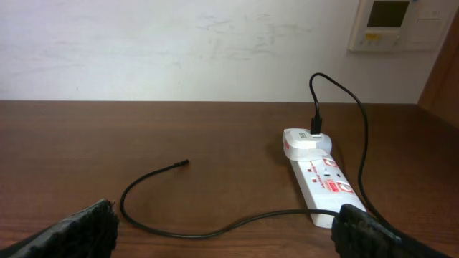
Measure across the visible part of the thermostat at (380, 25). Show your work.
Real size ≈ 13.3 cm
Endpoints: (353, 25), (408, 25)
Size in the image = 408 − 353 = 55 px
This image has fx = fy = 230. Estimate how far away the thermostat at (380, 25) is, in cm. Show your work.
Distance from the camera = focal length × real size ÷ size in the image = 230 × 13.3 ÷ 55 = 55.6 cm
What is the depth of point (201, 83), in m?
0.606
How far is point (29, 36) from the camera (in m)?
0.536
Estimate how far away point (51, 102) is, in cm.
60.6
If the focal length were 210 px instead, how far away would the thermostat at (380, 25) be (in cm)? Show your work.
Distance from the camera = focal length × real size ÷ size in the image = 210 × 13.3 ÷ 55 = 50.8 cm
